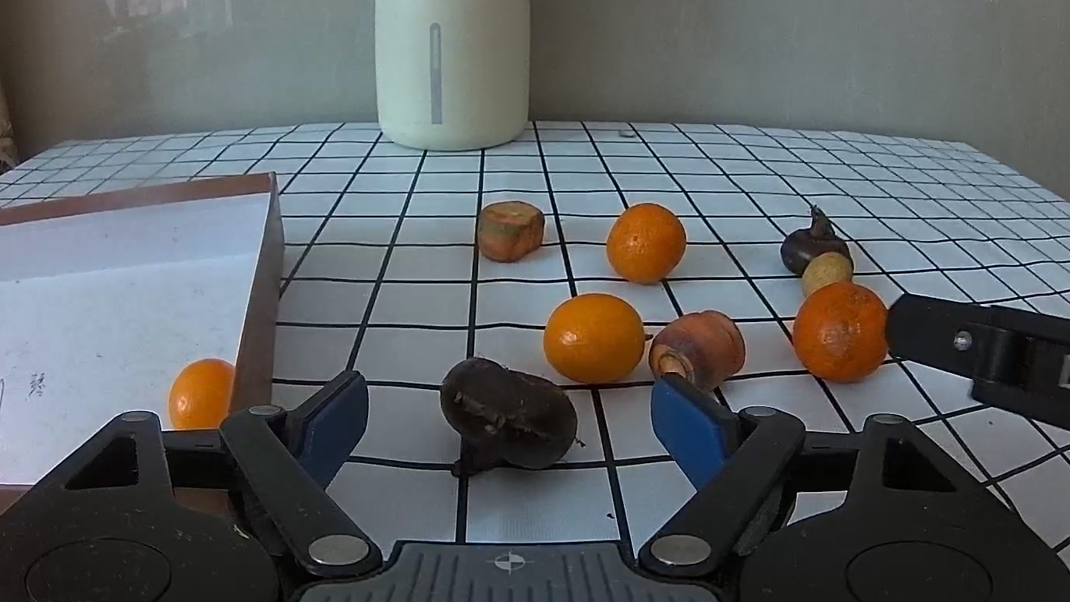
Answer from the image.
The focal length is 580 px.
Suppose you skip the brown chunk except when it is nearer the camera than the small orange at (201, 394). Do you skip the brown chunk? yes
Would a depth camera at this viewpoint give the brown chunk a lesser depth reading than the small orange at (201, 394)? no
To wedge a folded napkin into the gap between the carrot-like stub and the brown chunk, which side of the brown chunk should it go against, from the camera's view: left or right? right
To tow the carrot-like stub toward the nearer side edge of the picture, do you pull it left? no
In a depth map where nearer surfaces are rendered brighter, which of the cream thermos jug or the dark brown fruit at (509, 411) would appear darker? the cream thermos jug
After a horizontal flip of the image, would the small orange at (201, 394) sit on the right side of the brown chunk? yes
